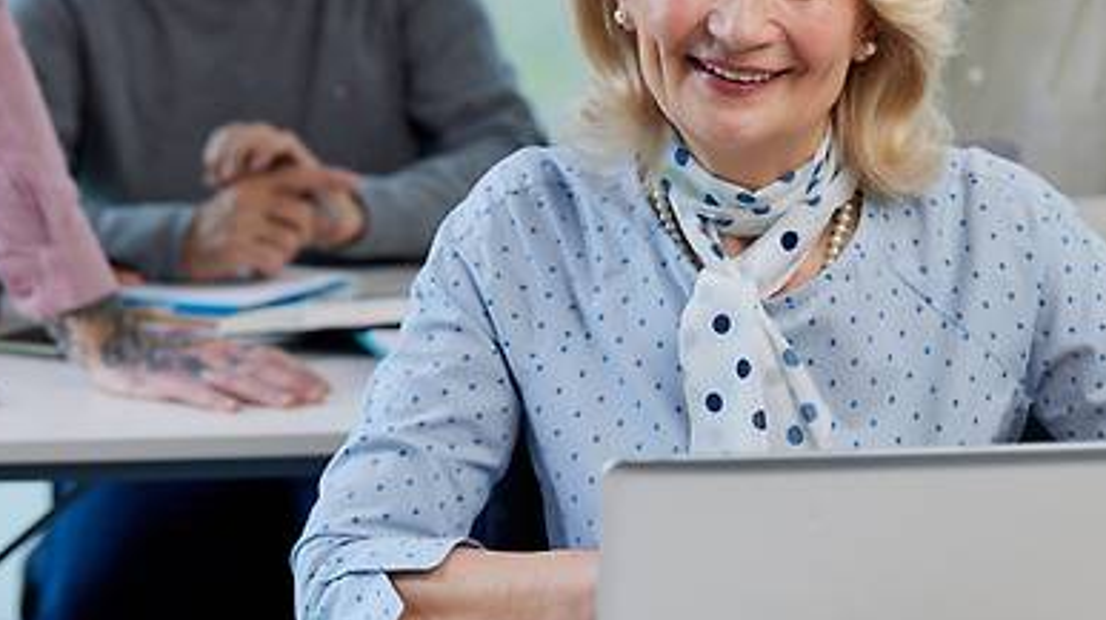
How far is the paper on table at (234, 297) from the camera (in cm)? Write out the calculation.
Endpoints: (128, 301), (348, 284)
Real size ≈ 22.8 cm
Apparent size = √((348 - 128)² + (301 - 284)²) = 221 px
Focal length ≈ 2980 px
Distance = focal length · real size / apparent size = 2980 · 22.8 / 221 = 307.4 cm
